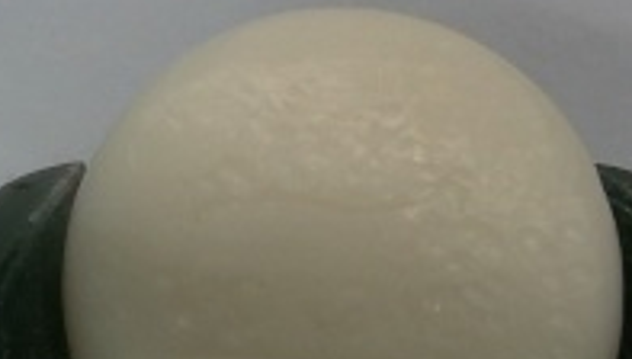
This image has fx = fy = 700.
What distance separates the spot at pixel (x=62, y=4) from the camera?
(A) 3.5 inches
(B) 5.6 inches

B

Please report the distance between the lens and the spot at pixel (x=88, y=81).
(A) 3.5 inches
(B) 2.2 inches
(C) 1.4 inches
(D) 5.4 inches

D

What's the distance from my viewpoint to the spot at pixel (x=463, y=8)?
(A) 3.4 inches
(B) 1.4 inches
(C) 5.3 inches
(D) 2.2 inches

C

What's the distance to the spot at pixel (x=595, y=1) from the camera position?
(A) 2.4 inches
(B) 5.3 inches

B

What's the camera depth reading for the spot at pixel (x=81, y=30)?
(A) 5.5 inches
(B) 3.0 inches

A

